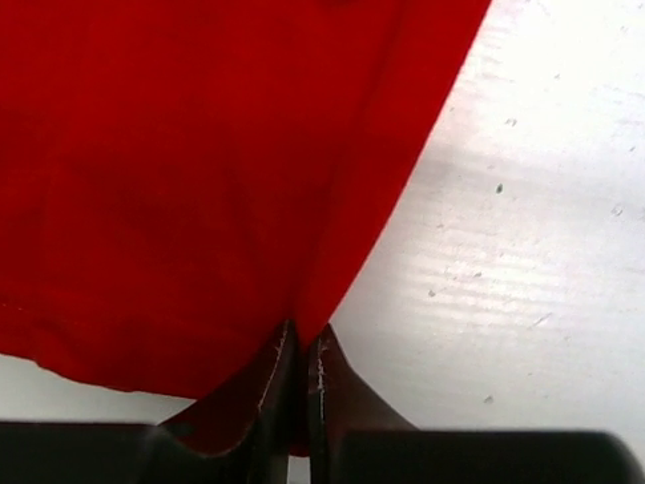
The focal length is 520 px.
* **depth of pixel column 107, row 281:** 147 mm.
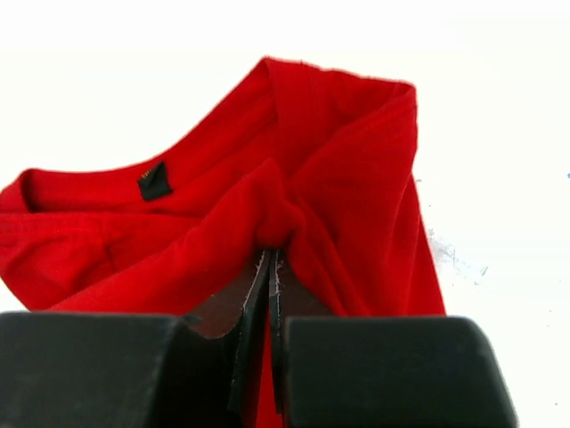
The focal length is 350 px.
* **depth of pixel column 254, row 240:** 144 mm.
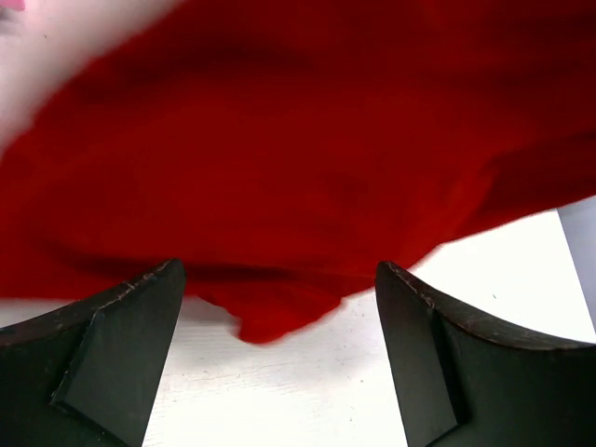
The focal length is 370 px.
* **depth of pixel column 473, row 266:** 510 mm.
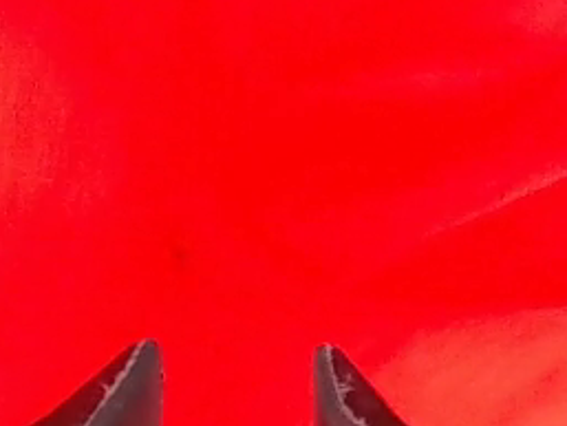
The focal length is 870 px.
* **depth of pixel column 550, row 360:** 217 mm.
